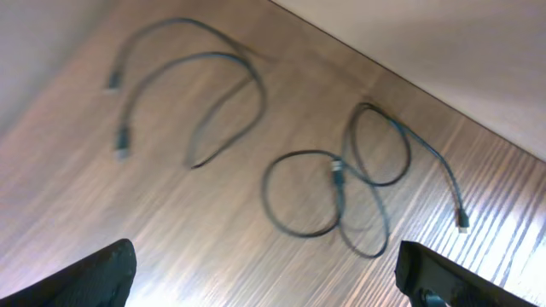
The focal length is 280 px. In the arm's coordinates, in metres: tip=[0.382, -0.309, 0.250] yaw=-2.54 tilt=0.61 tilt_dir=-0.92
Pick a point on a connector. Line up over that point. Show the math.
Connector: pixel (463, 223)
Spot straight below the gripper: (277, 217)
Error right in the image ≈ 0.228 m
Error up in the image ≈ -0.005 m
Image right, in the arm's axes = (cos(yaw), sin(yaw)) = (cos(-2.54), sin(-2.54)) = (-0.824, -0.566)
Image up, in the arm's axes = (-sin(yaw), cos(yaw)) = (0.566, -0.824)
Move = error right × image right + error up × image up = 0.228 × (-0.824, -0.566) + (-0.005) × (0.566, -0.824) = (-0.191, -0.125) m
Goal = tip + move = (0.382, -0.309) + (-0.191, -0.125) = (0.191, -0.434) m
Length of the move = √((-0.191)² + (-0.125)²) = 0.228 m
Lined up to begin with (within 0.02 m)? 0.228 ≥ 0.02, so no
